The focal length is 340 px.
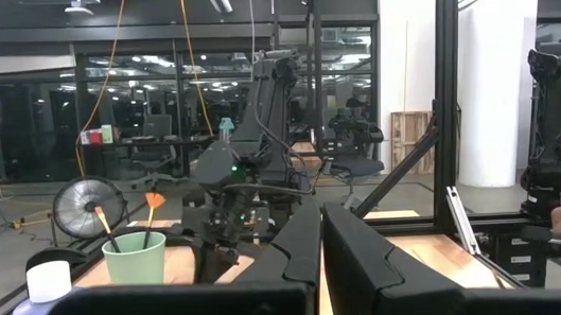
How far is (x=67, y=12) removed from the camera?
4.21 metres

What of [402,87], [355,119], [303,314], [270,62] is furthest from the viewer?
[402,87]

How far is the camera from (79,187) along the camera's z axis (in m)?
3.00

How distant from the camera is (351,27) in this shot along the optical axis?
406.4 centimetres

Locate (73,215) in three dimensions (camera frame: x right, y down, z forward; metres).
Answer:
(-1.692, 0.478, 2.883)

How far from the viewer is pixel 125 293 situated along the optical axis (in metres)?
0.04

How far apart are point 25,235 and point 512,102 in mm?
4992

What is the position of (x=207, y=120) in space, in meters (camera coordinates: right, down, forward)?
(-0.865, -0.443, 4.144)

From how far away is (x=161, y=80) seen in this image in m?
4.20

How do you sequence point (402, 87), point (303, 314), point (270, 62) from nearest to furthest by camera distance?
point (303, 314) → point (270, 62) → point (402, 87)

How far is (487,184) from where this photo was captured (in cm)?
361.5

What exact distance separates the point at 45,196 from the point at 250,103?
434.6 centimetres

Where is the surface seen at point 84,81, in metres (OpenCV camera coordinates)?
(-2.371, -0.927, 4.253)

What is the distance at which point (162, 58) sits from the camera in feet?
13.72

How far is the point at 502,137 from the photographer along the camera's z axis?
11.508 feet

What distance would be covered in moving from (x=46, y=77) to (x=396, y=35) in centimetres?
423.0

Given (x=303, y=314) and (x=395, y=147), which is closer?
(x=303, y=314)

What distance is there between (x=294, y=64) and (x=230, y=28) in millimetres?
3670

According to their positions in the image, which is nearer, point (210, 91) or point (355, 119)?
point (355, 119)

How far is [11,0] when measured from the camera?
4201 mm

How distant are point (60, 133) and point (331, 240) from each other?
5.02 meters

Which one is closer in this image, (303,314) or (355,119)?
(303,314)

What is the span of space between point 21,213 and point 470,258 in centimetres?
434.1
